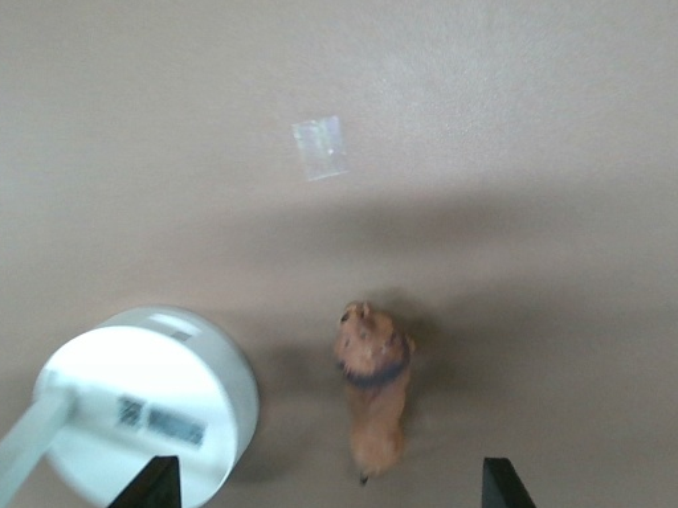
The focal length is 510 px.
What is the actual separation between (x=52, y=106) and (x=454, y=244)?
230 millimetres

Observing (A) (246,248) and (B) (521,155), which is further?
(A) (246,248)

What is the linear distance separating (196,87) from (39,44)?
8.9 centimetres

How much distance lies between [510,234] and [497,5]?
0.359 feet

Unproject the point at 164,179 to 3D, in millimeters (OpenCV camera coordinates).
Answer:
(-95, -40, 286)

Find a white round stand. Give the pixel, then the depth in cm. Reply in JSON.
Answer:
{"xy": [150, 406], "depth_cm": 28.5}

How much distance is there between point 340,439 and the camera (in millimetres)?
302

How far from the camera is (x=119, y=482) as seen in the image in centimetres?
29.2

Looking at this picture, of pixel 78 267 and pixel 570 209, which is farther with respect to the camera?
pixel 78 267

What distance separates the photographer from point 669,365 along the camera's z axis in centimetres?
26.1

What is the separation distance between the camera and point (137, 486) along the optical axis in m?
0.130

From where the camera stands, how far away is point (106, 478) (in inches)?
11.51

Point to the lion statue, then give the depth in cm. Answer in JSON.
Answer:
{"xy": [372, 386], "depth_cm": 21.7}

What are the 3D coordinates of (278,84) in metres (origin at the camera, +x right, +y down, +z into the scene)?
(-0.030, -0.086, 0.265)

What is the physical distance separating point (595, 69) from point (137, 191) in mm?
244

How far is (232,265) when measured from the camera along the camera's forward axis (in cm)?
29.0

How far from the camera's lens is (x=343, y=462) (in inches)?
12.00

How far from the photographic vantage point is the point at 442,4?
24.5cm

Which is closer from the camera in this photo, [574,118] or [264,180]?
[574,118]
